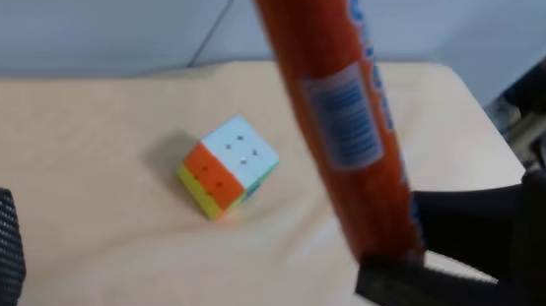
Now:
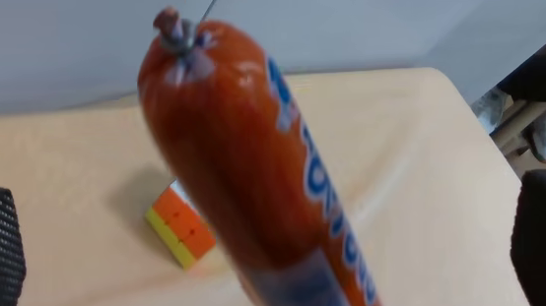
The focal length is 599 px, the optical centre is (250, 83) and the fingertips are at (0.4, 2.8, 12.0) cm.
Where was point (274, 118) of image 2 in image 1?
out of view
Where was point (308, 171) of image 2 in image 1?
[350, 1]
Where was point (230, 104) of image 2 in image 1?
out of view
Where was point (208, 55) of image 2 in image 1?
out of view
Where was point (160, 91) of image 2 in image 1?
out of view
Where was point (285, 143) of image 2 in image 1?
out of view
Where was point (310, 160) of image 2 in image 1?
out of view
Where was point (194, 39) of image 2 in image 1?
out of view
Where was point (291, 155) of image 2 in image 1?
out of view
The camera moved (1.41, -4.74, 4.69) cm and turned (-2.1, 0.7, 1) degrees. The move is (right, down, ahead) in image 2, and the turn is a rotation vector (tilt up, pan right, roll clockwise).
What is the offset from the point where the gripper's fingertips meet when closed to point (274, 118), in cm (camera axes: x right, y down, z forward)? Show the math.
Same point in image 1: out of view, so can't triangulate
Depth ≈ 10.8 cm
Right of the camera = (x - centre x) × depth / focal length = (274 - 250) × 10.8 / 599 = 0.4 cm
Down from the camera = (y - centre y) × depth / focal length = (118 - 83) × 10.8 / 599 = 0.6 cm
Offset = (right, down, depth) - fingertips = (0.4, 0.6, 10.8) - (0.4, 2.8, 12.0) = (0.0, -2.2, -1.2) cm
Is that point where the fingertips would close? no
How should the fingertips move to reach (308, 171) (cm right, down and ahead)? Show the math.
Same point in image 1: (350, 1)
Lens distortion: small
Corrected for the turn = (350, 1) rotated by (2.1, -0.7, -1) degrees = (341, -23)
Parallax in y = -23 - 171 = -194 px
Pixels from centre = -23 - 83 = -106 px
Depth = (focal length × move down - pixels from centre × move ahead) / parallax = (599 × (-4.74) - (-106) × 4.69) / (-194) = (-2839.26 - (-497.14)) / (-194) = -2342.12 / (-194) = 12.1 cm
Right of the camera = (x - centre x) × depth / focal length = (308 - 250) × 12.1 / 599 = 1.2 cm
Down from the camera = (y - centre y) × depth / focal length = (171 - 83) × 12.1 / 599 = 1.8 cm
Offset = (right, down, depth) - fingertips = (1.2, 1.8, 12.1) - (0.4, 2.8, 12.0) = (0.8, -1.0, 0.1) cm
Is that point where the fingertips would close? yes
